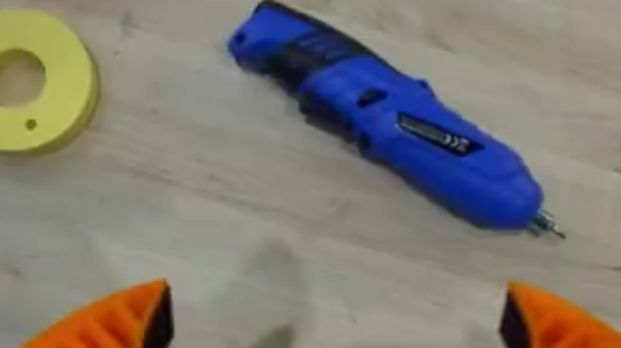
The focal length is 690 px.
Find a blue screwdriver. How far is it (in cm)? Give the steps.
Pixel: (362, 101)
Opposite edges: (245, 25), (553, 218)
Size in the image = sqrt((553 - 245)**2 + (218 - 25)**2) = 363 px
Actual size ~ 22.1 cm
Depth = focal length * actual size / size in the image = 690 * 22.1 / 363 = 42.0 cm
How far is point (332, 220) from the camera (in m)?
0.428
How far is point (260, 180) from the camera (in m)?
0.429
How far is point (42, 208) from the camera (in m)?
0.419
